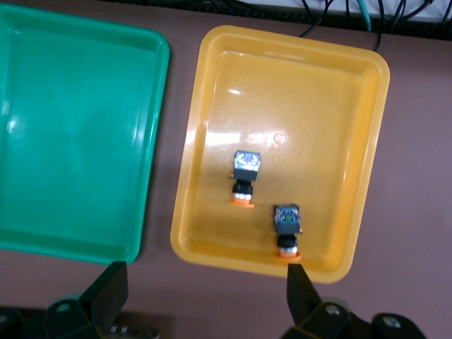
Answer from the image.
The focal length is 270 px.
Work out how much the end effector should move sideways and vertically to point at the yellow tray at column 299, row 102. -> You'd go 0.118 m right and 0.132 m up.
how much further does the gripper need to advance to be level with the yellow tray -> Around 0.255 m forward.
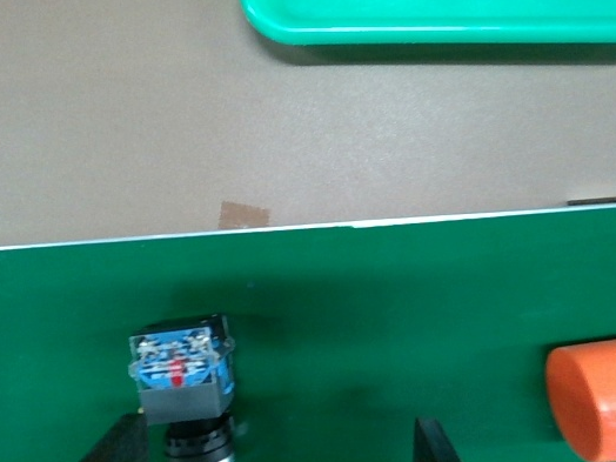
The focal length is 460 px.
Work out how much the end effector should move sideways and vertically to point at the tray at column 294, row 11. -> You'd go 0.001 m right and 0.189 m up.
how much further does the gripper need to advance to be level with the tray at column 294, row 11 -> Around 0.112 m forward.
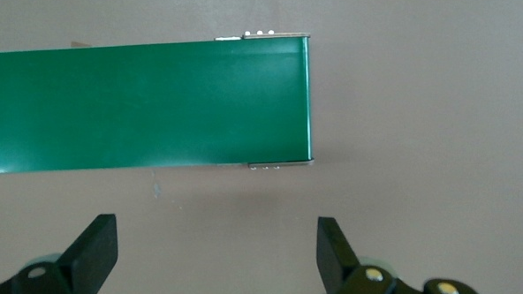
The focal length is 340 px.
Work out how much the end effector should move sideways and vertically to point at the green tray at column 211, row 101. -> You'd go 0.024 m left and 0.030 m up.
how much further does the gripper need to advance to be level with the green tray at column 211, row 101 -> Around 0.251 m forward.
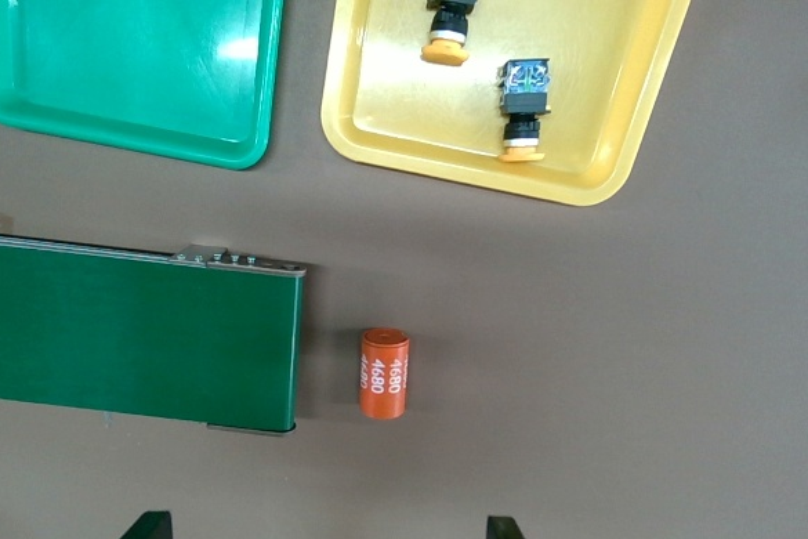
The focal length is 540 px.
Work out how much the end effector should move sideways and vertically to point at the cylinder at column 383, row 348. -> You'd go 0.027 m right and 0.007 m up.
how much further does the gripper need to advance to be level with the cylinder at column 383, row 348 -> Around 0.339 m forward.
